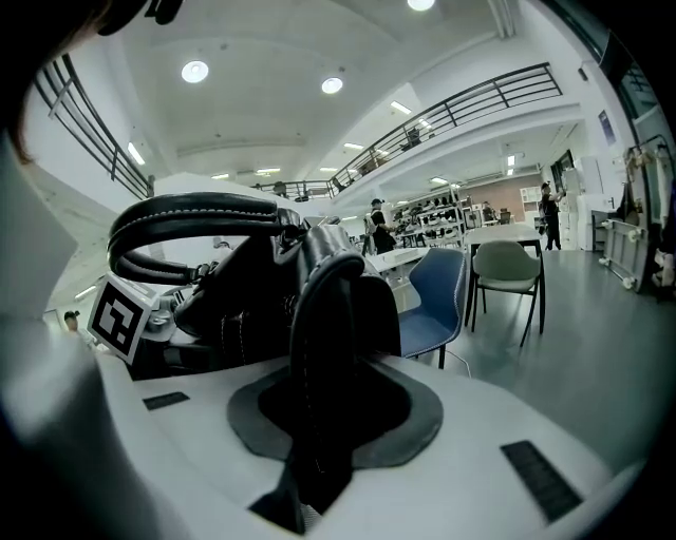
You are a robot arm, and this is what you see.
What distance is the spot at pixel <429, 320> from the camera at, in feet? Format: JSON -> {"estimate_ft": 2.8}
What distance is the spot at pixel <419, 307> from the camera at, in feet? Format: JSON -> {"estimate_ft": 3.2}
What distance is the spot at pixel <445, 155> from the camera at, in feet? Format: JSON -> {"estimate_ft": 8.9}
